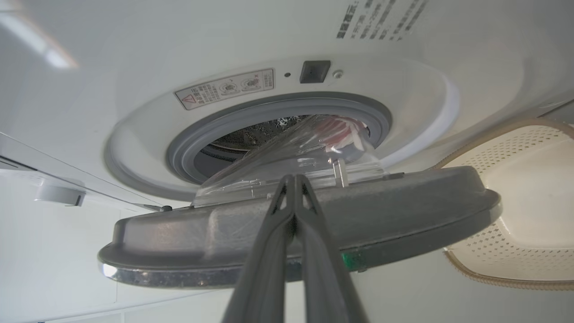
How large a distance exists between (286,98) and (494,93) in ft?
0.595

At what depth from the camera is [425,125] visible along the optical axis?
0.826 ft

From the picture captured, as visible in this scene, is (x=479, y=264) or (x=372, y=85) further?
(x=479, y=264)

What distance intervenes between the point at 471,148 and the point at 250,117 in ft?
1.026

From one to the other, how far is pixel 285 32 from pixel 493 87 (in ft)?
0.596

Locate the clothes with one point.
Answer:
(343, 129)

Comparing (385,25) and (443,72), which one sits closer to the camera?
(385,25)

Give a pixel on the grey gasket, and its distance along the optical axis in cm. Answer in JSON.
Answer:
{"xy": [269, 110], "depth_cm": 18.3}

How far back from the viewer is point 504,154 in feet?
0.968

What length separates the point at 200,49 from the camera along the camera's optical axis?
118mm

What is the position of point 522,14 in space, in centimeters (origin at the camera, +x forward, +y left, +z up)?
(10.6, -12.5, 8.7)

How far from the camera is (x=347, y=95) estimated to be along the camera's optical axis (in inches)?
7.17

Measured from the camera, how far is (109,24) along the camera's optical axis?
0.096 m

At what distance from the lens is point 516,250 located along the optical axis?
37.3cm

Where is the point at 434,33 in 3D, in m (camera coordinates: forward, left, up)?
(0.120, -0.083, 0.081)

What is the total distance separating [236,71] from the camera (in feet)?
0.453

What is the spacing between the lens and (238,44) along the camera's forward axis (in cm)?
11.8

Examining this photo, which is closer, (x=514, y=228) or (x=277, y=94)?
(x=277, y=94)

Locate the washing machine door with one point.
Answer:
(403,210)

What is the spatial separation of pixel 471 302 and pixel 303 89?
1.973 ft
